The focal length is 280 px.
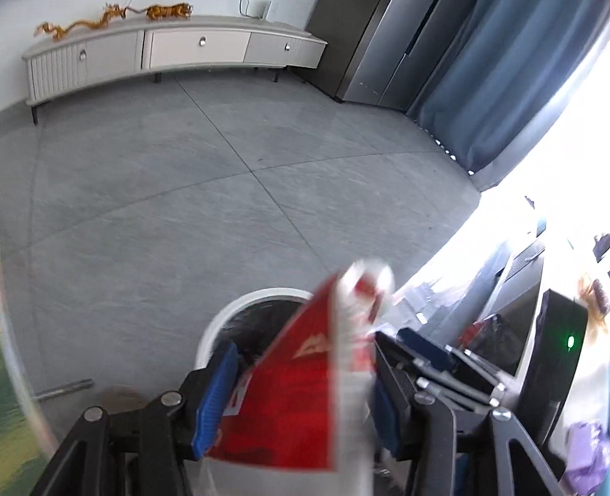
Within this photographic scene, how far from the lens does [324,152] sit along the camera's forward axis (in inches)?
47.67

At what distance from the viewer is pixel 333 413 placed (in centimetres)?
8.6

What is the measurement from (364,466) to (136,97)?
5.232 feet

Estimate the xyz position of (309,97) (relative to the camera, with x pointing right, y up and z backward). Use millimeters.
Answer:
(36, 995, -1634)

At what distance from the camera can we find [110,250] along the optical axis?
0.599 metres

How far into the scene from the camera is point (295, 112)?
1404 millimetres

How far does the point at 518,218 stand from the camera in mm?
1904

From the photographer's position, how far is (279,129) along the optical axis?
1.221 meters

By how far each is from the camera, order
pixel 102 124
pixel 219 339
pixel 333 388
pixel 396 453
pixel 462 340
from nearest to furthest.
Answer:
pixel 396 453, pixel 333 388, pixel 219 339, pixel 462 340, pixel 102 124

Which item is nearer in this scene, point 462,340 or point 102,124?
point 462,340

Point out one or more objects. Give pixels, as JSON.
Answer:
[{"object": "red-and-white snack bag", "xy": [301, 397]}]

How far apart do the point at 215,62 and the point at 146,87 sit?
1.344 feet

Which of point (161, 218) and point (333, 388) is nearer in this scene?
point (333, 388)

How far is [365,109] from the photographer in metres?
1.840

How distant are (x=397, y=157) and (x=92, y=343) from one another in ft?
5.267

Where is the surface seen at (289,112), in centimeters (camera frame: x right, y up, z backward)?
(-7.9, 74.1, -137.9)

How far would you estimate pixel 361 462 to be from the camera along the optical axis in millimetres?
74

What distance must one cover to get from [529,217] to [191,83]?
10.085ft
